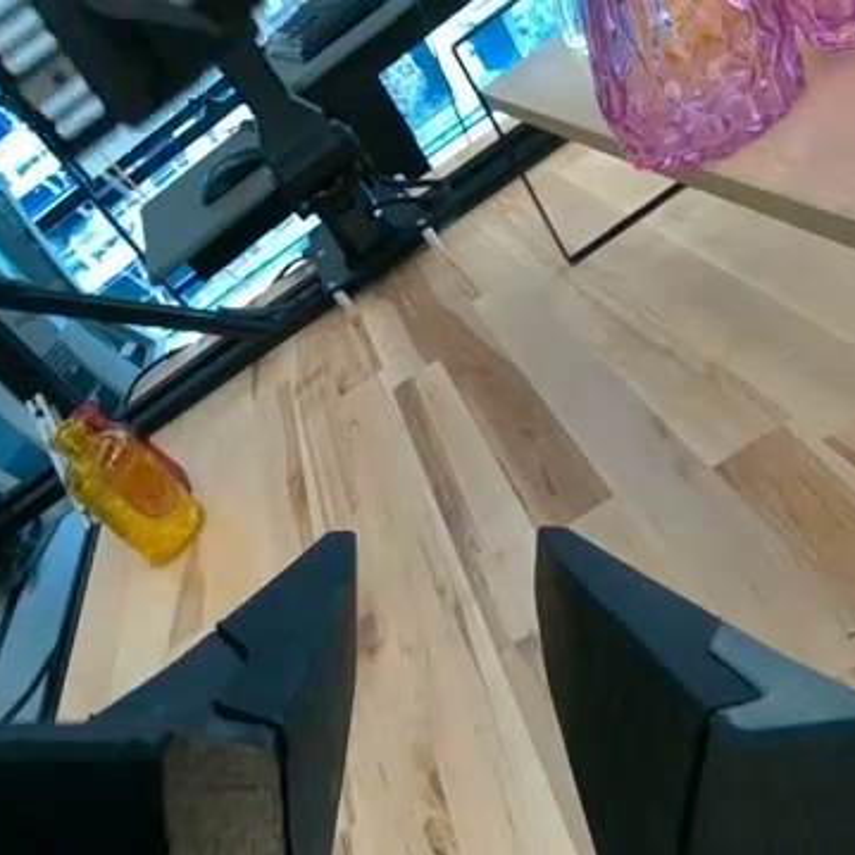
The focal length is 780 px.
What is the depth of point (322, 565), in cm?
9.1
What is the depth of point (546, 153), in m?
0.761
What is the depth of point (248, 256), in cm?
113.3
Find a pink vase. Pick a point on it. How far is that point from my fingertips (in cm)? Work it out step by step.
Where the fingertips would meet: at (452, 561), depth ≈ 10.9 cm
Pink vase: at (696, 58), depth ≈ 26.8 cm
Forward = object depth - fingertip depth = 26.8 - 10.9 = 15.9 cm
Right of the fingertips ≈ 10.1 cm
Down from the fingertips ≈ -14.8 cm
Distance = √(forward² + right² + down²) = √(15.9² + 10.1² + (-14.8)²) = 24.0 cm
